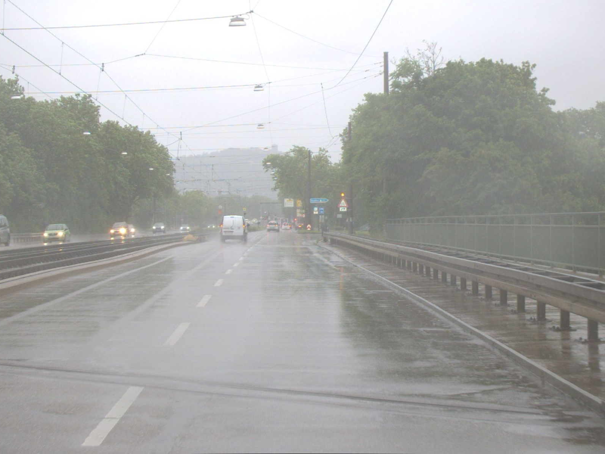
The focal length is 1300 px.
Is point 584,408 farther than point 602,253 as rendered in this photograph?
No

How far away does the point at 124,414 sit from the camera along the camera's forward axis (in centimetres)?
994

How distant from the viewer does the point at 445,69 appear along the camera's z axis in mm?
77466

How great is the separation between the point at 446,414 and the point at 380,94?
229ft

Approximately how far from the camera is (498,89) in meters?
75.1

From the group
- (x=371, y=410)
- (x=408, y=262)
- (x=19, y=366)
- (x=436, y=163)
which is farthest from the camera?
(x=436, y=163)

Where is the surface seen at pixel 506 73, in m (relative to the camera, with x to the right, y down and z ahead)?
(11.92, -8.91, 75.56)

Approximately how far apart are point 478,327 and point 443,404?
638cm

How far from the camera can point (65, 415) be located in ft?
32.0

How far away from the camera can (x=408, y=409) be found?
33.3 feet

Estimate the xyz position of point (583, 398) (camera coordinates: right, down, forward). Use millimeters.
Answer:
(2269, 1373, 10491)

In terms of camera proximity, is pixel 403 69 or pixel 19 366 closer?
pixel 19 366

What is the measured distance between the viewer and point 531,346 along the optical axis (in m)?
14.1

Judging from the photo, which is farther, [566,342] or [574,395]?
[566,342]

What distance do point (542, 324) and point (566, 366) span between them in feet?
12.9

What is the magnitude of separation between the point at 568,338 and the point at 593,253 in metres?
13.9

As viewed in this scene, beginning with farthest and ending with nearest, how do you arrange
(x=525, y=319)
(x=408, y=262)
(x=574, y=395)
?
(x=408, y=262) > (x=525, y=319) > (x=574, y=395)

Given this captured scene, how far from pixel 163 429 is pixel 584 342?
6.58 m

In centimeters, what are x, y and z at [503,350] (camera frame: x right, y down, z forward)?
(221, 136, 1431)

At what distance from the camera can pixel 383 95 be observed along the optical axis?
79.0 m

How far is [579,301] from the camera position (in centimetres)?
1341

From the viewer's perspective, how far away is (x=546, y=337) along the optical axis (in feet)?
48.9

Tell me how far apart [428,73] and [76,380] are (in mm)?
64908
